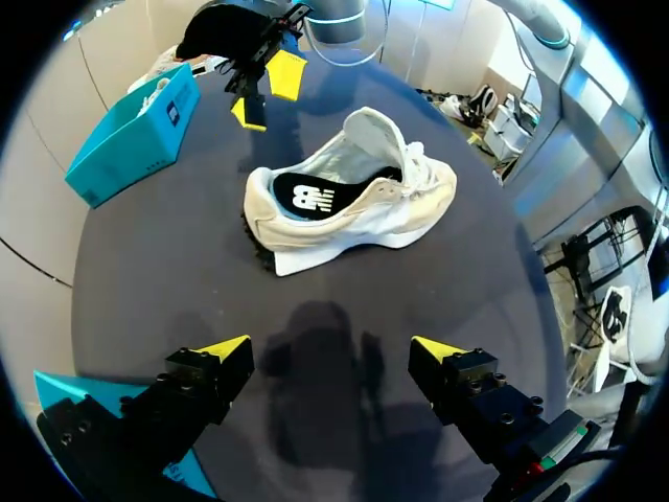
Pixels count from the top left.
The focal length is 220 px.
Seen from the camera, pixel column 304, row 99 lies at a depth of 43 cm.
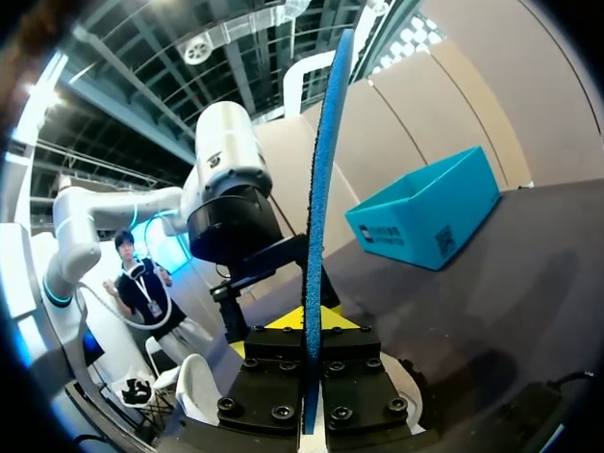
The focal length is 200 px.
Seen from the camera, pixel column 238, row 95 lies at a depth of 446 cm.
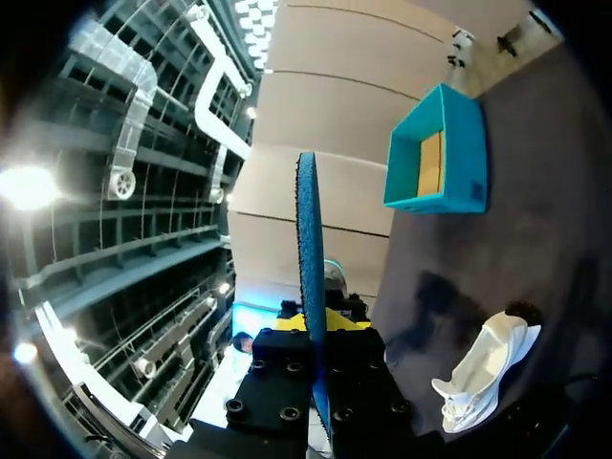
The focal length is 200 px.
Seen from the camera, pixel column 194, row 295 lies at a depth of 511 cm.
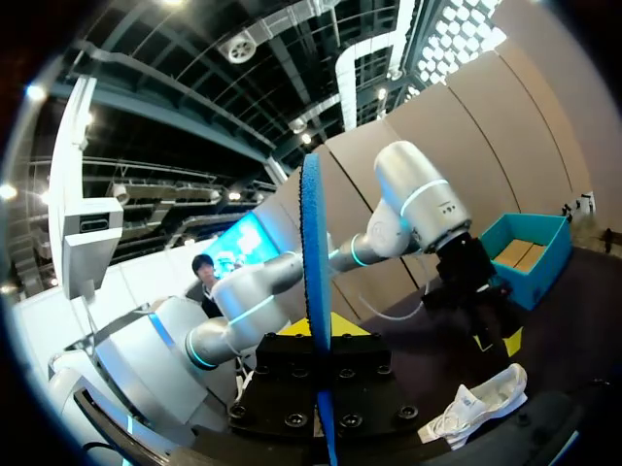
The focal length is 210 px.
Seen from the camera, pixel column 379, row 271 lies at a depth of 178 cm.
